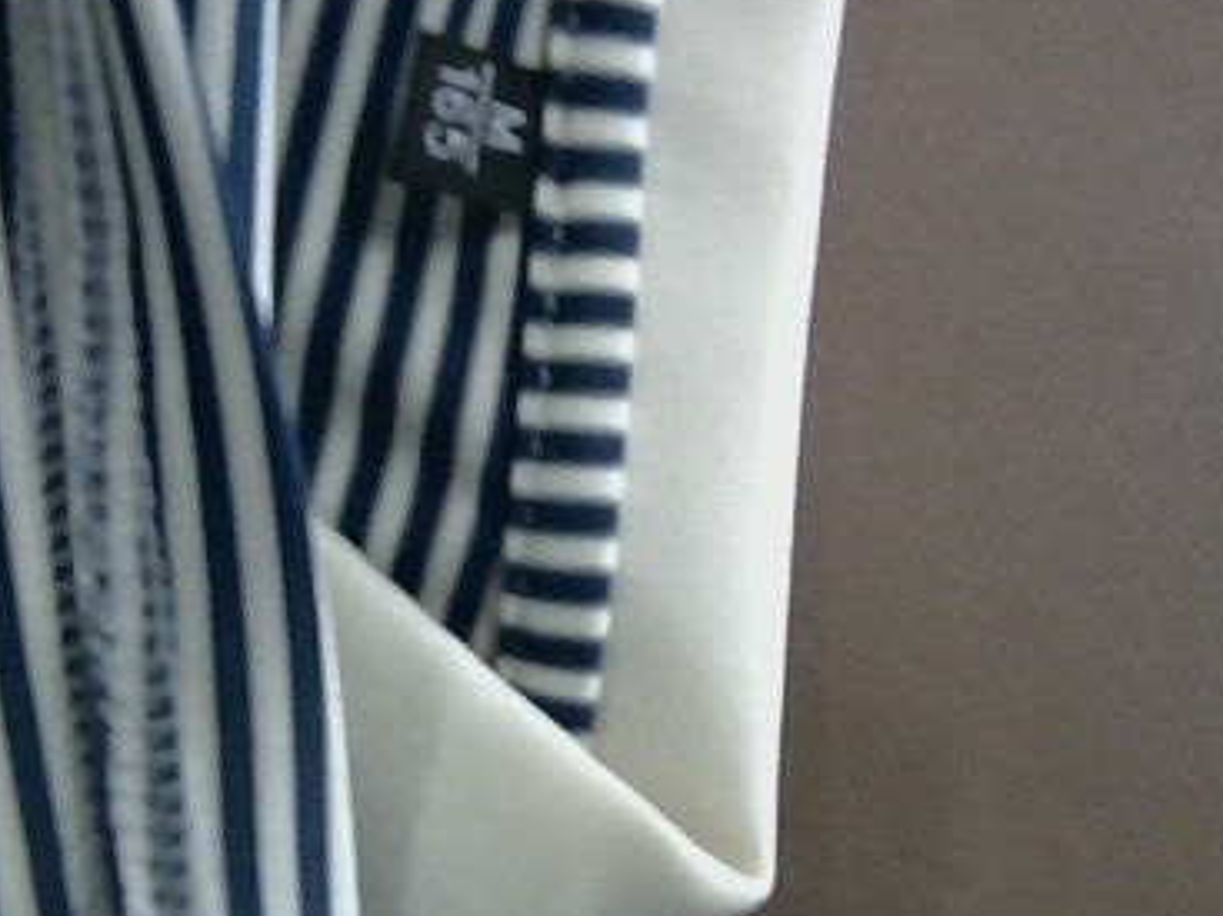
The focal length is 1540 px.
Prompt: Before I do anything, I need to know how wide the small size tag is. Answer in cm.
Response: 1.3 centimeters

